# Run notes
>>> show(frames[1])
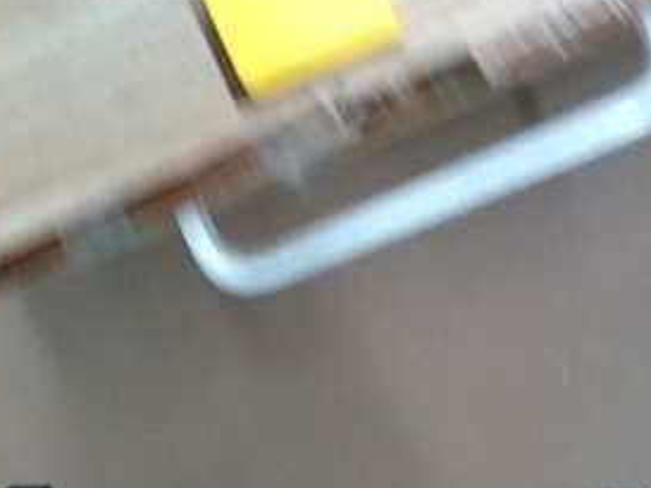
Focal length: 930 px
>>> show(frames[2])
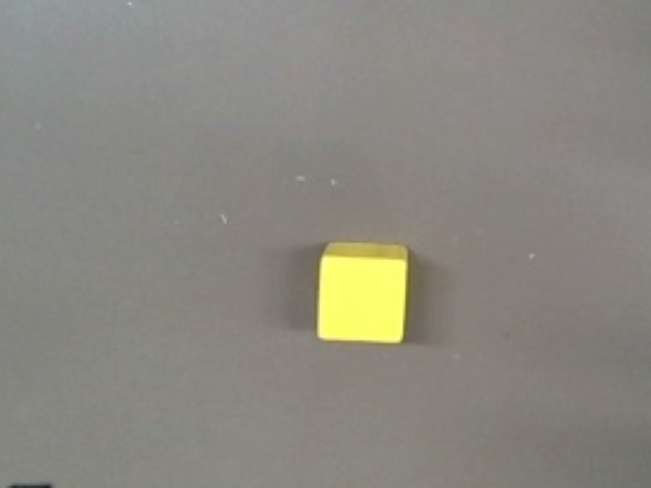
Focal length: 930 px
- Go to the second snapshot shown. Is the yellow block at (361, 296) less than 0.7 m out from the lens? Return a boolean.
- True
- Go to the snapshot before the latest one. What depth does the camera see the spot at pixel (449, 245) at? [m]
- 0.440 m
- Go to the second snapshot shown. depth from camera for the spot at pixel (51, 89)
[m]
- 0.578 m
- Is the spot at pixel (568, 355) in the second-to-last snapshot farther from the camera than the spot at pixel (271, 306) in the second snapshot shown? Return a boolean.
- False
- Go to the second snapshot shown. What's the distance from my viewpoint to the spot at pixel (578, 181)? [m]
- 0.553 m
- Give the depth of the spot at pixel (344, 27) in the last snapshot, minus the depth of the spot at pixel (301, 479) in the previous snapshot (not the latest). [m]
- 0.084 m
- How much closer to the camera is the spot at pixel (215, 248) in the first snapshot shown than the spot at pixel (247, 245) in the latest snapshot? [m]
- 0.284 m
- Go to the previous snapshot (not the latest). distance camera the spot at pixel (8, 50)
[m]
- 0.324 m
